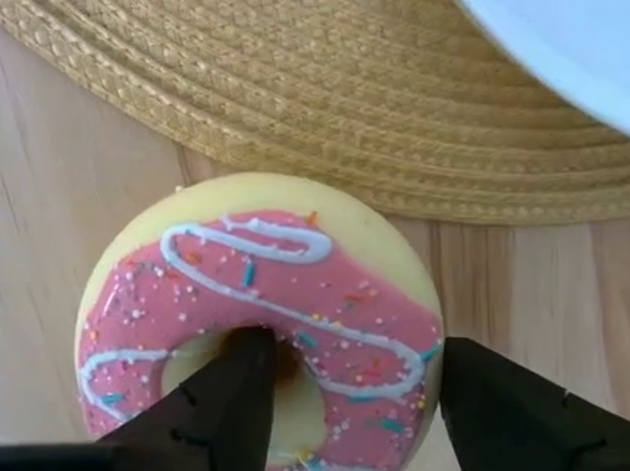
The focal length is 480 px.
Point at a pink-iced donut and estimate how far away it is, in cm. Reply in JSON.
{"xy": [260, 250], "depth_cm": 8.8}
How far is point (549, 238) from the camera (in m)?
0.13
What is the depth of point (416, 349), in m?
0.09
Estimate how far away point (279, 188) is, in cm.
9.3
